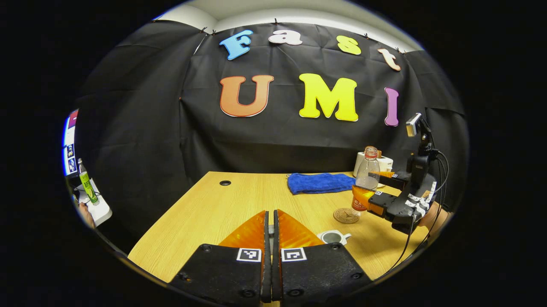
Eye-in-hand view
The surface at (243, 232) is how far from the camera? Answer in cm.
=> 9.9 centimetres.
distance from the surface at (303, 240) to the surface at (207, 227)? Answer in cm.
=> 31.7 centimetres.
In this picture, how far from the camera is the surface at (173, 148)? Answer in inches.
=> 25.3 inches.
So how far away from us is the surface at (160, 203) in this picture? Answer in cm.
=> 55.4 centimetres.
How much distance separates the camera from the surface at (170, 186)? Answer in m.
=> 0.633 metres.
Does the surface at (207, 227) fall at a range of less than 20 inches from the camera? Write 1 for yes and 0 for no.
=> 1
